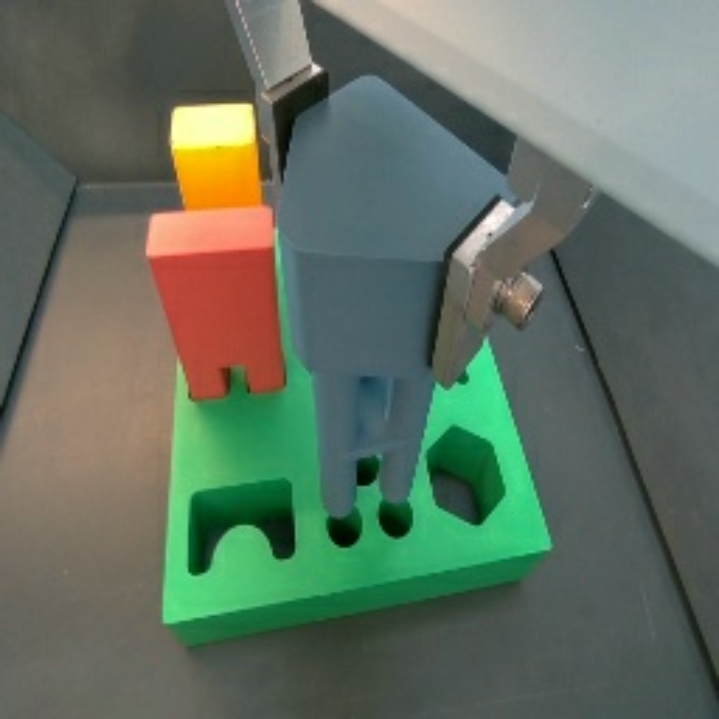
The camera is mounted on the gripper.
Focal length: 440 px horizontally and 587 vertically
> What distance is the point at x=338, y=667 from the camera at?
274 millimeters
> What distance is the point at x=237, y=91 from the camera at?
431 millimeters
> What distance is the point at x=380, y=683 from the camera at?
271 millimeters
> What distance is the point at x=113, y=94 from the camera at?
417 millimeters
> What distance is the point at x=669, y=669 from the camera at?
286 millimeters
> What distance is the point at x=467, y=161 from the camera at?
134 millimeters
